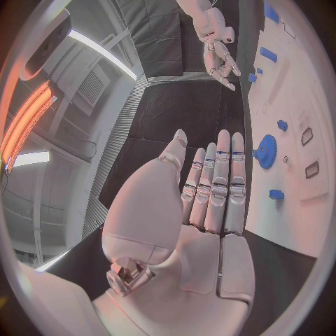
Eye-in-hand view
**Report the point-to-point distance between pixel (121,139) and pixel (100,214).
Options: 884 mm | 568 mm**
884 mm

**Report the point-to-point distance between pixel (155,90) and pixel (101,82).
Options: 922 mm | 1501 mm**
1501 mm

**Report the point-to-point distance between pixel (141,91) and pixel (145,145).
Options: 1828 mm | 6703 mm | 955 mm | 3500 mm**
955 mm

**Need to know how much deeper pixel (141,91) is than pixel (145,145).
Options: 95 mm | 389 mm | 192 mm | 788 mm**
389 mm

**I need to know which of pixel (121,139) and pixel (171,124) is farther from the camera.
Options: pixel (121,139) | pixel (171,124)**
pixel (121,139)

**Pixel (100,214) — depth?
Options: 729 mm | 1488 mm | 1042 mm | 510 mm**
1042 mm

**Quick one: depth of pixel (101,82)?
Options: 870 mm | 520 mm | 1458 mm**
1458 mm

